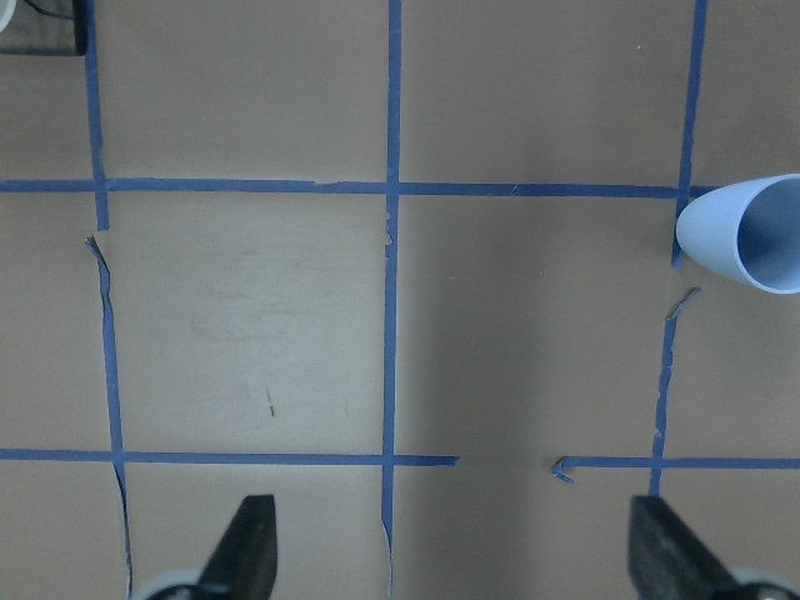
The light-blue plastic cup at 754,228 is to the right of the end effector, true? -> Yes.
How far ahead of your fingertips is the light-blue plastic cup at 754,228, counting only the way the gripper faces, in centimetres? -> 32.1 centimetres.
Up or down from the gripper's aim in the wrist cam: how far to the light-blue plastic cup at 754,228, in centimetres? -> It's 8.2 centimetres up.
